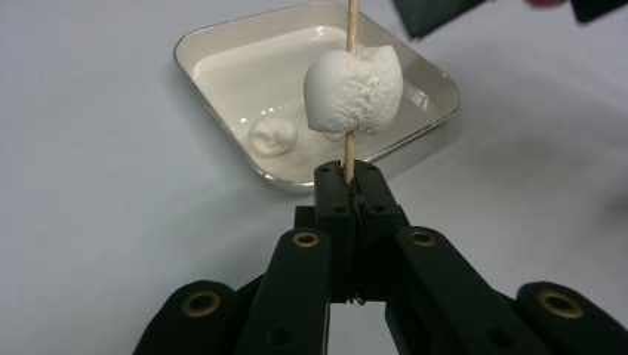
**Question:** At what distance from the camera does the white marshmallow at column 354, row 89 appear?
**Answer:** roughly 10.0 cm

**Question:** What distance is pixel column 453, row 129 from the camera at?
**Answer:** roughly 21.7 cm

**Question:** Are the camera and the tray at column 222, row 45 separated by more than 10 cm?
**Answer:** yes

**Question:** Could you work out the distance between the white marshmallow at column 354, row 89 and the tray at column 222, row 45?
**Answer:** roughly 17.2 cm

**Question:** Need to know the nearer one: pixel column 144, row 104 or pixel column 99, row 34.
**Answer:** pixel column 144, row 104

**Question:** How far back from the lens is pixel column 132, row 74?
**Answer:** roughly 21.8 cm

